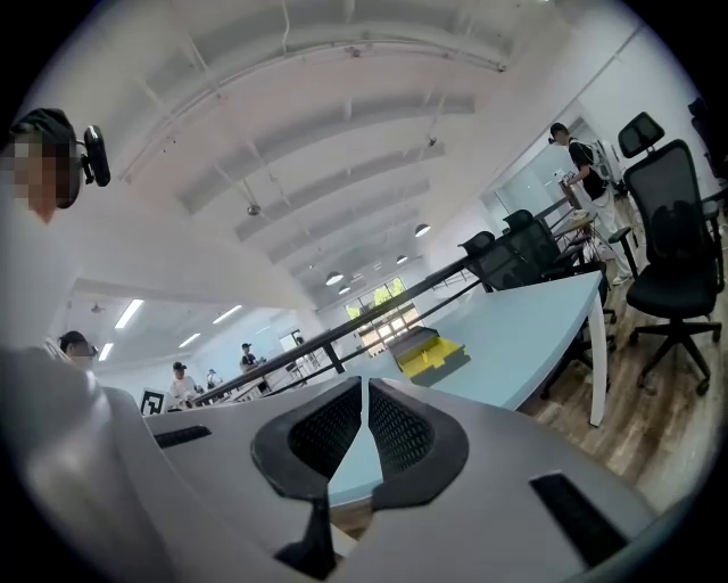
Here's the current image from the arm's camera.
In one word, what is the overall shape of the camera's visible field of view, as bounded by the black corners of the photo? Round
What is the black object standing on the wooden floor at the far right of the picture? It is an office chair.
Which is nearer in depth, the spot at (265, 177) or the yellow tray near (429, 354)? the yellow tray near (429, 354)
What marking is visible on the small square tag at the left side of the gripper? The tag bears a blocky black-and-white pattern.
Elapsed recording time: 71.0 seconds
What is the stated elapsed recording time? The stated elapsed recording time is 71.0 seconds.
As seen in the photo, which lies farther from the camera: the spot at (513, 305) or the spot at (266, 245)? the spot at (266, 245)
